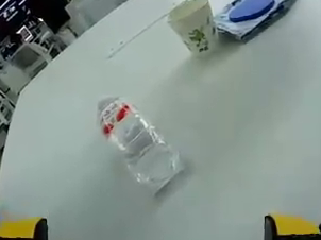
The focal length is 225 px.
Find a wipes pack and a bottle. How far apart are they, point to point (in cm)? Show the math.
Wipes pack: at (257, 9), depth ≈ 33.1 cm
Bottle: at (137, 148), depth ≈ 22.6 cm
Difference across the image ≈ 29.8 cm
Depth difference = 33.1 - 22.6 = 10.5 cm
Distance = √(difference across the image² + depth difference²) = √(29.8² + 10.5²) = 31.6 cm
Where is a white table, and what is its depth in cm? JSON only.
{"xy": [307, 113], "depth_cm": 19.0}
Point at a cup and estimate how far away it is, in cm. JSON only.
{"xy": [192, 25], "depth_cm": 30.0}
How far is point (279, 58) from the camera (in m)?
0.258
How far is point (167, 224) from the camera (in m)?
0.199
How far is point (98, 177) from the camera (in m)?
0.292
